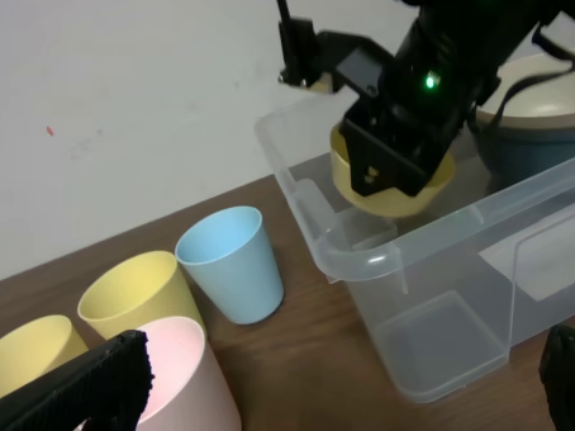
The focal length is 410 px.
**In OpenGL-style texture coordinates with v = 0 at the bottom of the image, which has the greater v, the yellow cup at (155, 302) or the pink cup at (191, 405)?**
The yellow cup.

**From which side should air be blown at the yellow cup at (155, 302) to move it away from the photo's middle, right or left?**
Right.

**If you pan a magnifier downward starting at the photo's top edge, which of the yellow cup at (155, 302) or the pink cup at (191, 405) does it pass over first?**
The yellow cup.

